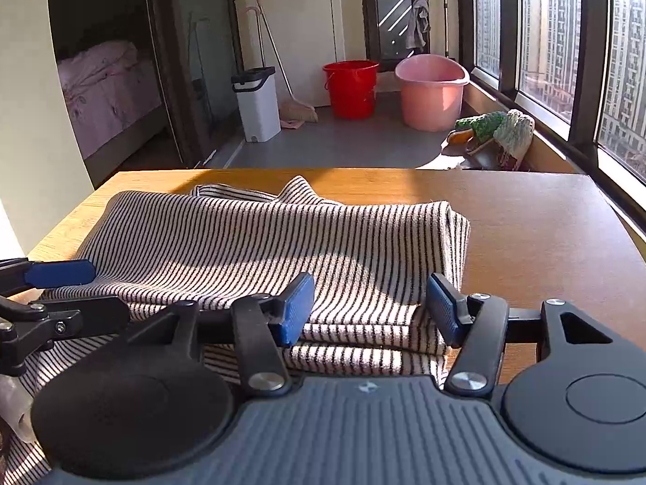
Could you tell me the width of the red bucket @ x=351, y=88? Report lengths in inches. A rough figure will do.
Around 11 in across.
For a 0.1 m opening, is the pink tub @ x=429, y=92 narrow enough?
No
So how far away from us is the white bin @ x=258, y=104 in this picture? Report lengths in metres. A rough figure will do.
Roughly 1.72 m from the viewpoint.
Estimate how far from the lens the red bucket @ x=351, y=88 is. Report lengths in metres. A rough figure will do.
Maybe 1.93 m.
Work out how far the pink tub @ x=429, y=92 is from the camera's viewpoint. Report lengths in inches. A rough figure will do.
Approximately 67 in.
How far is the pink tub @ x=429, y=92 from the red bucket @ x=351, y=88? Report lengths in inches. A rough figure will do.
Approximately 19 in.
